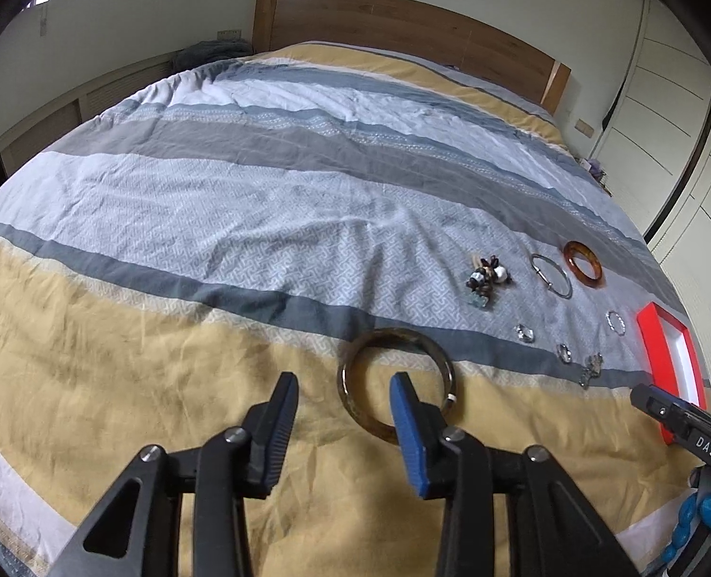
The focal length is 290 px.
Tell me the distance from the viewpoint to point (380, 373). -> 0.172 m
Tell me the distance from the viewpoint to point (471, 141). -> 0.575 m
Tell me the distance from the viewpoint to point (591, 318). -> 0.258 m
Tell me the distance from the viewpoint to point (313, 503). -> 0.114 m
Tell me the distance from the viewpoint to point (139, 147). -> 0.305 m
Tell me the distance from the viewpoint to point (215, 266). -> 0.198 m
